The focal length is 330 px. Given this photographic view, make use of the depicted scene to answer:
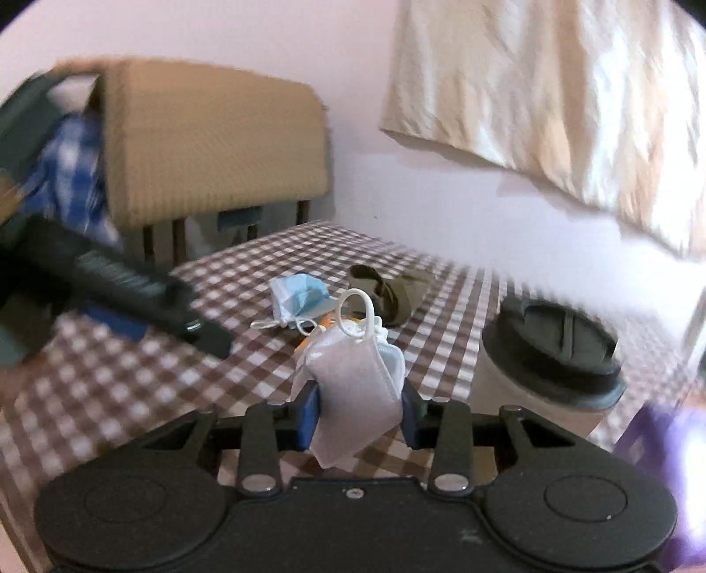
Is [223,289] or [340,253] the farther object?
[340,253]

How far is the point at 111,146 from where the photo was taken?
0.505 metres

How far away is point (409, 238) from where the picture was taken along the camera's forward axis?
45.29 inches

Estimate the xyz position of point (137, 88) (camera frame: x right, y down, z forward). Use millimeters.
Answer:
(-511, -505, 508)

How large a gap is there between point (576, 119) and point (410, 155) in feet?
1.924

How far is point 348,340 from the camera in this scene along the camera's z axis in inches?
4.86

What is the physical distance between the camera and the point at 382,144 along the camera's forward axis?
107.2 cm

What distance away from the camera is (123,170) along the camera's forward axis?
55.6 centimetres

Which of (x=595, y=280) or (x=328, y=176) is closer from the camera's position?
(x=595, y=280)

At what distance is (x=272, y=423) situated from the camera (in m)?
0.079

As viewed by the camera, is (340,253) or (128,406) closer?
(128,406)

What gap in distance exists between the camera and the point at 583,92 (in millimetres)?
638

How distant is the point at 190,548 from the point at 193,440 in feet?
0.115

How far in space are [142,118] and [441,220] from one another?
3.147ft

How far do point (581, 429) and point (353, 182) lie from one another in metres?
1.194

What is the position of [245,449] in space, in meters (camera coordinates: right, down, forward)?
(-0.025, 0.033, 0.066)

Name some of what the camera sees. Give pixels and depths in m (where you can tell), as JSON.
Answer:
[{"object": "purple pack", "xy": [662, 445]}, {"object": "white folded face mask", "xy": [358, 388], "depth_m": 0.116}, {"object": "checked tablecloth", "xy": [132, 397], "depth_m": 0.200}, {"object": "lidded paper cup", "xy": [547, 366], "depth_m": 0.115}]

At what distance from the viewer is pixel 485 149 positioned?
885 mm
